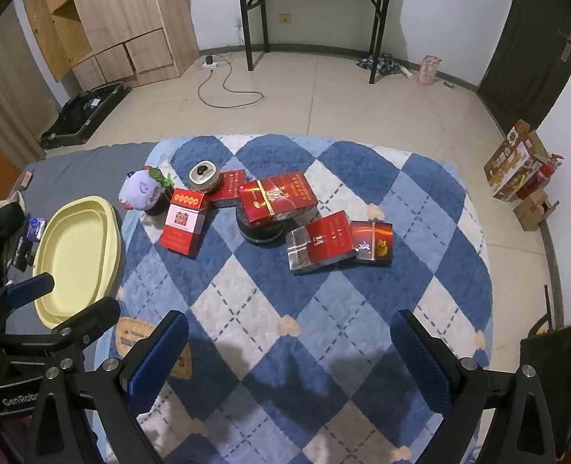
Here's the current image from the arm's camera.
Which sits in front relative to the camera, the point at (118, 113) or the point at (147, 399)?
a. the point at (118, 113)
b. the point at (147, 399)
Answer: b
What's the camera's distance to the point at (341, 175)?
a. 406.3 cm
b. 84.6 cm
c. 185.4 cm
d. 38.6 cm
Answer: d
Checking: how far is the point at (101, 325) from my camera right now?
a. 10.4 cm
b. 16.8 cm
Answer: a
